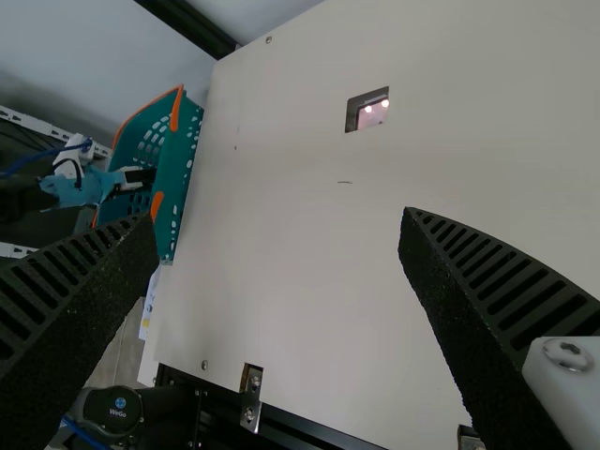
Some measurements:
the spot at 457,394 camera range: 13 in
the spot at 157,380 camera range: 25 in
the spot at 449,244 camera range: 4 in
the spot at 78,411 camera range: 18 in
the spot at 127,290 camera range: 4 in
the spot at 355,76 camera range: 20 in
